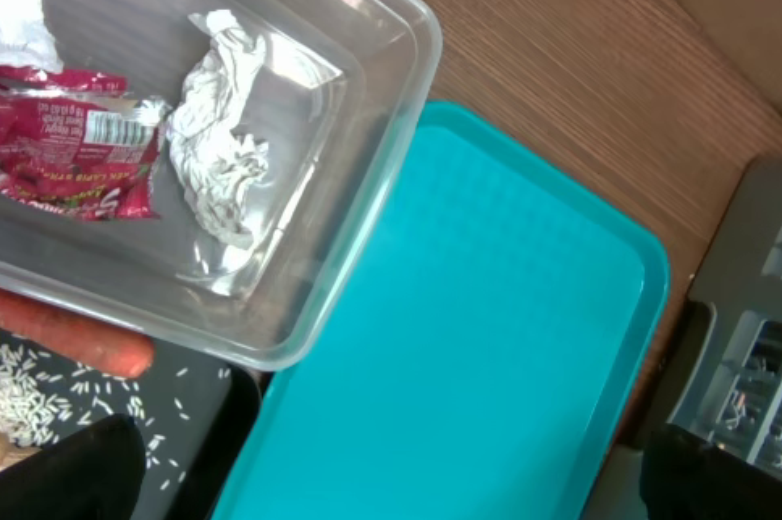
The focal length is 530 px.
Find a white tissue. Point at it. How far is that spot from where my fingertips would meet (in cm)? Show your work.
Where the fingertips would meet: at (388, 444), depth ≈ 9.5 cm
White tissue: at (218, 159), depth ≈ 28.3 cm
Forward = object depth - fingertip depth = 28.3 - 9.5 = 18.8 cm
Right of the fingertips ≈ -9.4 cm
Down from the fingertips ≈ -8.7 cm
Straight-line distance = √(forward² + right² + down²) = √(18.8² + (-9.4)² + (-8.7)²) = 22.7 cm
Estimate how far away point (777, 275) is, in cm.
44.6
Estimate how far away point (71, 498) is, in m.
0.075
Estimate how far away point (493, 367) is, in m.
0.411
